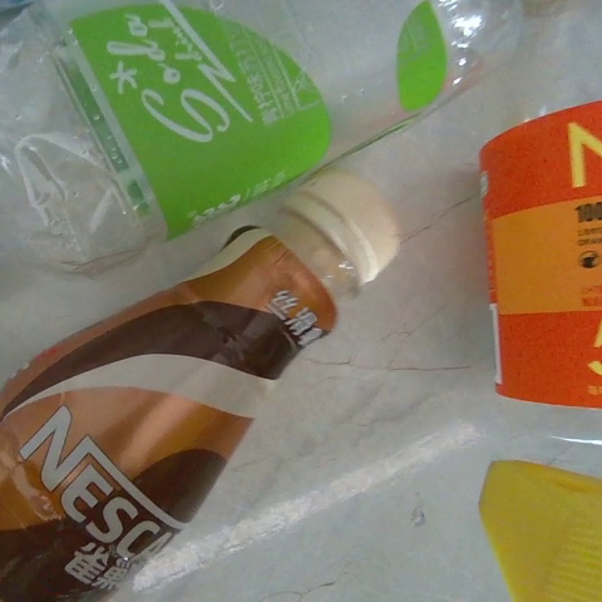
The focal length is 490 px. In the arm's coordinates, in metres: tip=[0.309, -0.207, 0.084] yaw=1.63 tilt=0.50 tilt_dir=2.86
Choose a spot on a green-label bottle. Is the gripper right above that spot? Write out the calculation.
Green-label bottle: pixel (188, 113)
Spot straight below the gripper: (218, 458)
Gap right in the image ≈ -0.008 m
Gap up in the image ≈ 0.072 m
Image right, in the arm's axes = (cos(yaw), sin(yaw)) = (cos(1.63), sin(1.63)) = (-0.059, 0.998)
Image up, in the arm's axes = (-sin(yaw), cos(yaw)) = (-0.998, -0.059)
Move = gap right × image right + gap up × image up = -0.008 × (-0.059, 0.998) + 0.072 × (-0.998, -0.059) = (-0.071, -0.012) m
Target = tip + move = (0.309, -0.207) + (-0.071, -0.012) = (0.238, -0.219) m
Distance to move = √((-0.071)² + (-0.012)²) = 0.072 m
Lined up (within 0.02 m)? 0.072 ≥ 0.02, so no
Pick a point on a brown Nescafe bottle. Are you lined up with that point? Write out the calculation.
Brown Nescafe bottle: pixel (151, 414)
Spot straight below the gripper: (218, 458)
Gap right in the image ≈ -0.015 m
Gap up in the image ≈ 0.012 m
Image right, in the arm's axes = (cos(yaw), sin(yaw)) = (cos(1.63), sin(1.63)) = (-0.059, 0.998)
Image up, in the arm's axes = (-sin(yaw), cos(yaw)) = (-0.998, -0.059)
Move = gap right × image right + gap up × image up = -0.015 × (-0.059, 0.998) + 0.012 × (-0.998, -0.059) = (-0.011, -0.016) m
Target = tip + move = (0.309, -0.207) + (-0.011, -0.016) = (0.298, -0.223) m
Distance to move = √((-0.011)² + (-0.016)²) = 0.019 m
Lined up (within 0.02 m)? 0.019 < 0.02, so yes
